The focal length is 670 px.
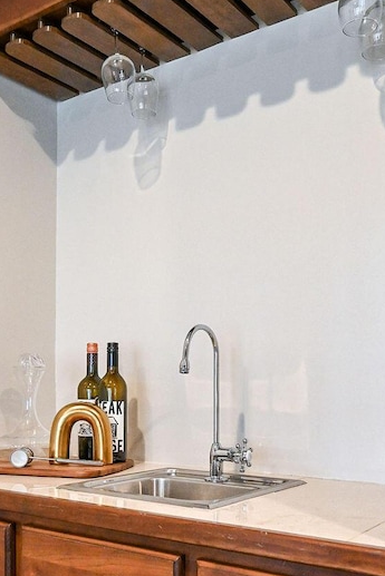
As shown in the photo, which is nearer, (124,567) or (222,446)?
(124,567)

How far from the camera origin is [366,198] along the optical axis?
5.34 ft

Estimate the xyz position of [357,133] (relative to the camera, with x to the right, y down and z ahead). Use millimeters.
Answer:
(389, -360, 1662)

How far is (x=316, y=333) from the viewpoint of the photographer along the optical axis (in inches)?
65.2

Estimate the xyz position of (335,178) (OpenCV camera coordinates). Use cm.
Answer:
(34, -26, 168)

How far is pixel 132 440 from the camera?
1.97 meters

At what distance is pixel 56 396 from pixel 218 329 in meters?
0.68

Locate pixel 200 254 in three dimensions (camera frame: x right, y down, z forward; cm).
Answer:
(2, -9, 190)

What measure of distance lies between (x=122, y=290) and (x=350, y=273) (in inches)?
28.9

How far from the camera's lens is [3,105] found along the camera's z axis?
84.2 inches

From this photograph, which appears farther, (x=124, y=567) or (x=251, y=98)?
(x=251, y=98)

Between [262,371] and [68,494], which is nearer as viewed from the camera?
[68,494]

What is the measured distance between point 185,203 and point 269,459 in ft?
2.47

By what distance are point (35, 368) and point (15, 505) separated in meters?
0.72

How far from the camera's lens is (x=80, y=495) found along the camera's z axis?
1310 millimetres

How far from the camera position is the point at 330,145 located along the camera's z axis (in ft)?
5.58

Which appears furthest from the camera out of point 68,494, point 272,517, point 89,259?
point 89,259

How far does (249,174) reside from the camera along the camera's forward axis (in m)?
1.83

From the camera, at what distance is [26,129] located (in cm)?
221

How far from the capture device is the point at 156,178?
202cm

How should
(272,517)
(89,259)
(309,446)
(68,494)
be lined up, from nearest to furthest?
(272,517) → (68,494) → (309,446) → (89,259)

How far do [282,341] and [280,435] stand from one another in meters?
0.24

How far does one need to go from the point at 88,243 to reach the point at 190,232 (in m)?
0.40
